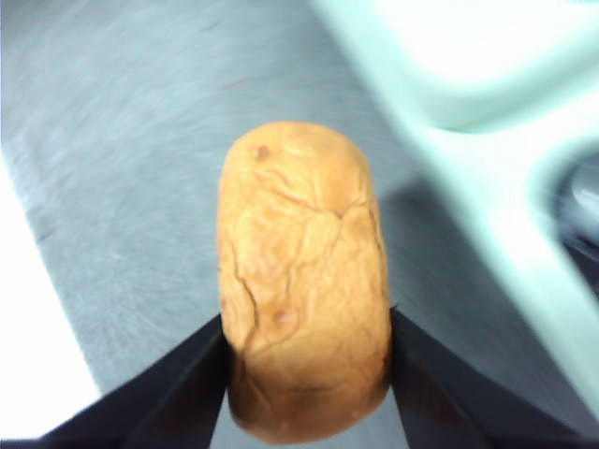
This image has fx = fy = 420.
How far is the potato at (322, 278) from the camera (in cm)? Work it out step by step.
Real size ≈ 4.2 cm
Edges: (220, 287), (386, 274)
Size in the image = √((386 − 220)² + (287 − 274)²) = 167 px
Distance from the camera = focal length × real size / size in the image = 420 × 4.2 / 167 = 10.6 cm
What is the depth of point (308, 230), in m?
0.101
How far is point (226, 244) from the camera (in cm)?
10.7
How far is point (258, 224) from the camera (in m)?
0.102
